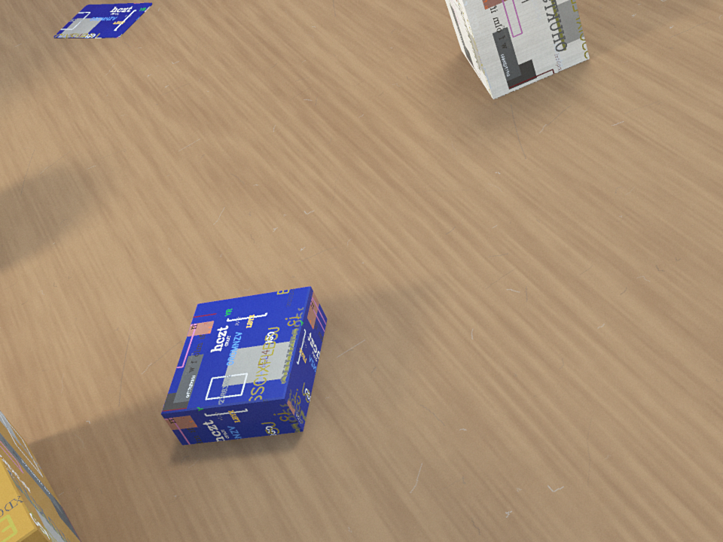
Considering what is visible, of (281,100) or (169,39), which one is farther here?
(169,39)

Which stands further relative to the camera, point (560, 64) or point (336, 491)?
point (560, 64)

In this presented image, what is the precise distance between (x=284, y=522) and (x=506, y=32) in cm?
34.1

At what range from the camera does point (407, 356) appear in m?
0.593

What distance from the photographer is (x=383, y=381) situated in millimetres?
585

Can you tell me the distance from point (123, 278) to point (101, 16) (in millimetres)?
402

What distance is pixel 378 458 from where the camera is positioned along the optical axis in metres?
0.548

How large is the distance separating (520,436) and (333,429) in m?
0.098

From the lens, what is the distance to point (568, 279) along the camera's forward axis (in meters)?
0.594

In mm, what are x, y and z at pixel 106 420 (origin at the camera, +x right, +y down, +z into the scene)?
(-142, 83, 635)

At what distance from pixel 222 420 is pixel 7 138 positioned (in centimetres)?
44.9

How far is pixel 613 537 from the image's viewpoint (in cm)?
47.5

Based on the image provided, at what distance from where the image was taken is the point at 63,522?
55.8 centimetres

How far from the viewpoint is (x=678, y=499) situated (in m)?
0.478

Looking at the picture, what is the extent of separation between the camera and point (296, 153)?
0.769 metres

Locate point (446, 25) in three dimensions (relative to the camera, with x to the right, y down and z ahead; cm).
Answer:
(6.2, -17.8, 82.6)

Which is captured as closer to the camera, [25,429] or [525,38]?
[25,429]
